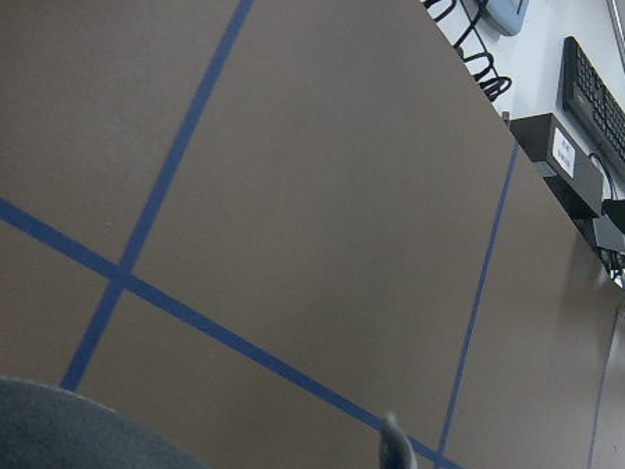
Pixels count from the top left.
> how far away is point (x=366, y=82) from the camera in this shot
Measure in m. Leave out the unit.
0.587
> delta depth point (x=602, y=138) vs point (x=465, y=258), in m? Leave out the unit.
0.543
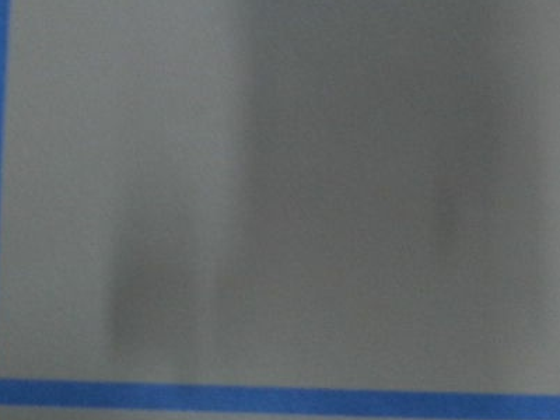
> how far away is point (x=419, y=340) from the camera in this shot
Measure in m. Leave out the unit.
0.245
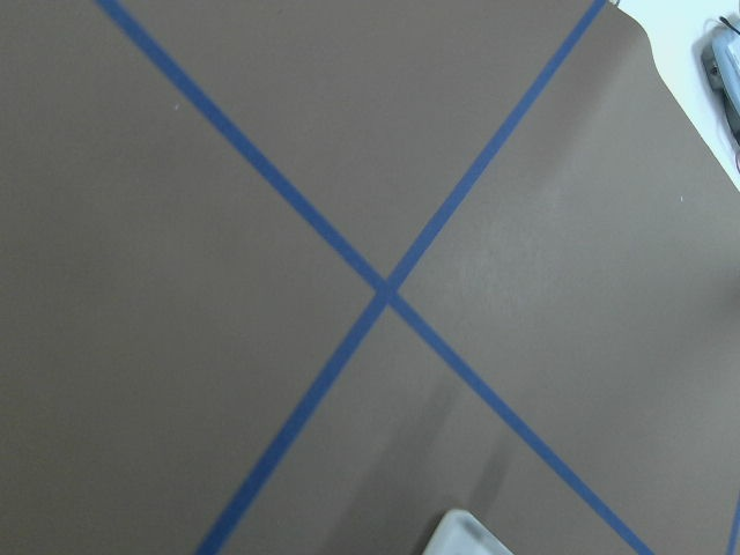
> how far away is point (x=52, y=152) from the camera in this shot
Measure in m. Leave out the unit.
0.255
